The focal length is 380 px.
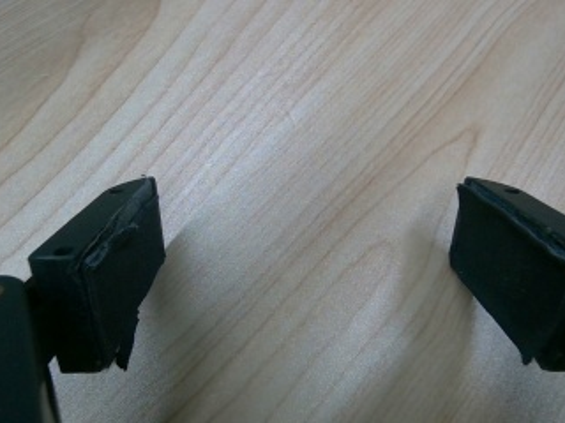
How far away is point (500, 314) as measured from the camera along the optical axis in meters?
0.076

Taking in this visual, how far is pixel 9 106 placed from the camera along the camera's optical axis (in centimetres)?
12.2

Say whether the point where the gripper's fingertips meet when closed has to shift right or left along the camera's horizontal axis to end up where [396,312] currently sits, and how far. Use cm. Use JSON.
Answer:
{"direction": "right", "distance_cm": 1.9}

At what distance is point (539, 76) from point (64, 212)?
0.511 ft

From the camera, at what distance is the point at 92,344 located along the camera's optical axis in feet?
0.208

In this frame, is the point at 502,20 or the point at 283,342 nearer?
the point at 283,342

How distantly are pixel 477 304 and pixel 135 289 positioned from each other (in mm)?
81

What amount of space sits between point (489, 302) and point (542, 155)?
0.206ft

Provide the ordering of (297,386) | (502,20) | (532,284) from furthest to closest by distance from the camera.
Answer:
(502,20) → (297,386) → (532,284)

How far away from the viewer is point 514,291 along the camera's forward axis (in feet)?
0.235

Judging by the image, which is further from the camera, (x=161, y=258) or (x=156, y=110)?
(x=156, y=110)

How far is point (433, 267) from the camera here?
0.100 m

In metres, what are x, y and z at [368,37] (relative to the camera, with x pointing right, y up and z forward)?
(0.030, 0.061, 0.135)

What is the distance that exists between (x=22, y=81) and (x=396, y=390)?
146mm

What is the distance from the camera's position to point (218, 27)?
13.7cm

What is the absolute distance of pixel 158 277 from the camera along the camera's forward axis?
0.099 meters

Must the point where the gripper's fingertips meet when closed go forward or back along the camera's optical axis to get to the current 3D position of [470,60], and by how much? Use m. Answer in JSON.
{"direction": "forward", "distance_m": 0.019}

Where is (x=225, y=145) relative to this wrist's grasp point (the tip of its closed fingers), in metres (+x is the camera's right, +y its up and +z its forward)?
(-0.027, 0.022, 0.004)

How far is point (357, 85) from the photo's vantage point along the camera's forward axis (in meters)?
0.126

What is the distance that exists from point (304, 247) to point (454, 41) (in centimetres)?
9.4

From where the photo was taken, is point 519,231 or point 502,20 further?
point 502,20

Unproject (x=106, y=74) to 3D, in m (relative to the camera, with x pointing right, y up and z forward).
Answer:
(-0.059, 0.046, 0.127)

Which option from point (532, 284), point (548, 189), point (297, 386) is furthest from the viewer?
point (548, 189)

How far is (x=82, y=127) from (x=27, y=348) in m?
0.087

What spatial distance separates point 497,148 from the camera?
11.6 cm

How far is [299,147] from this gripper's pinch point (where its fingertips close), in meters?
0.022

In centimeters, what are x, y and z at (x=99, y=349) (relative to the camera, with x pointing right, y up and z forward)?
(-3.1, -2.3, 6.4)
